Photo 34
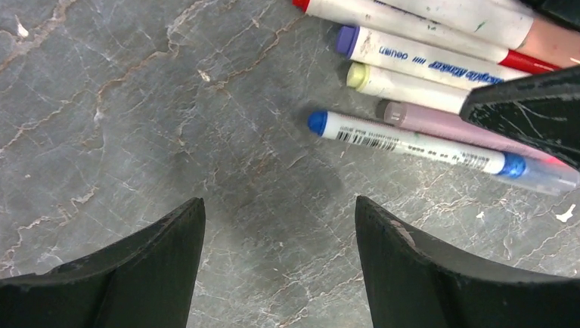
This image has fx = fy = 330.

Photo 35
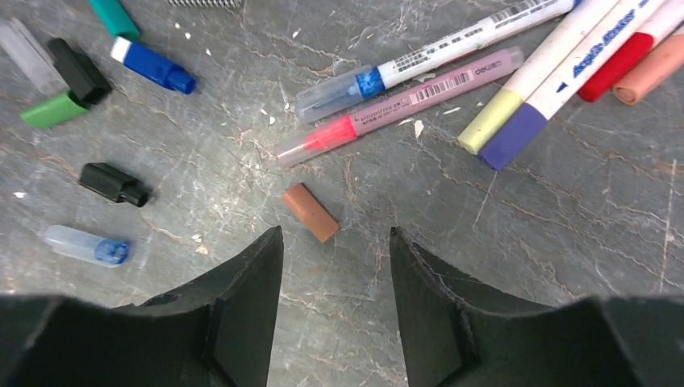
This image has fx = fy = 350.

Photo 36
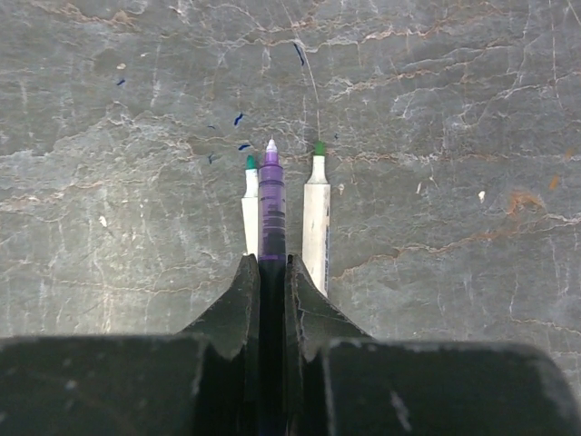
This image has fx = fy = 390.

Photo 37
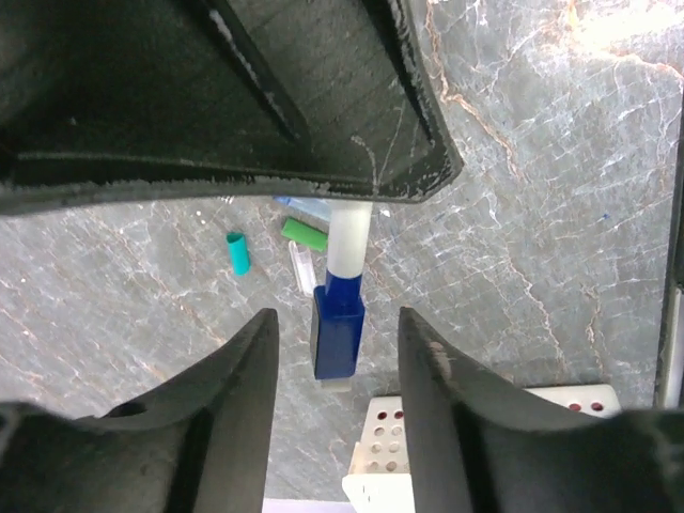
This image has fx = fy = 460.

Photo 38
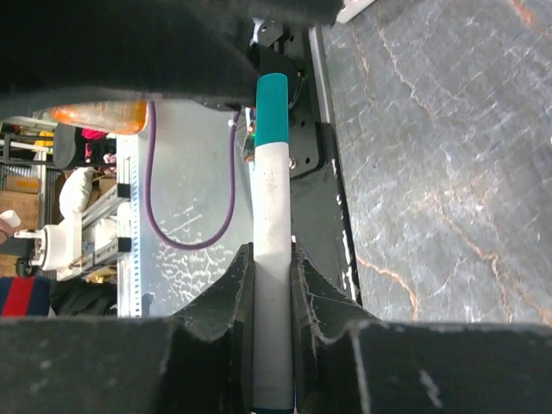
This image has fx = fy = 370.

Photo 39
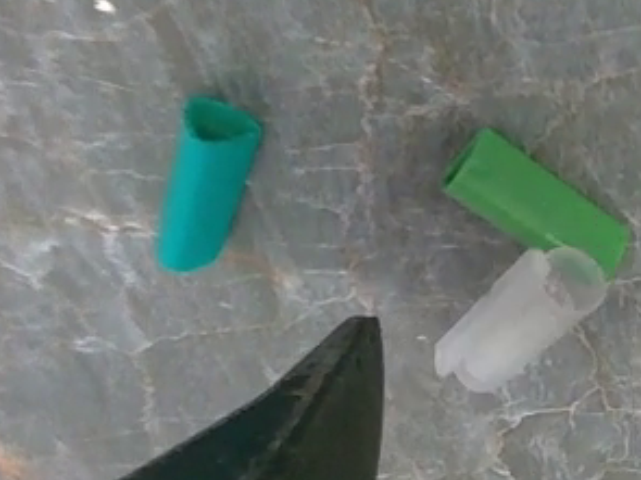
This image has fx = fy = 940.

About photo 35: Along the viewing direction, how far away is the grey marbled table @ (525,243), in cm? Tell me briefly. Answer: About 16.8 cm from the camera.
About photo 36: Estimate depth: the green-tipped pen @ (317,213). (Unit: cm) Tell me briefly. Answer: I'd estimate 19.4 cm.
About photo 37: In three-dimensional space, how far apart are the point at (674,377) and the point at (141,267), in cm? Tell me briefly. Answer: Roughly 40.9 cm in a straight line.
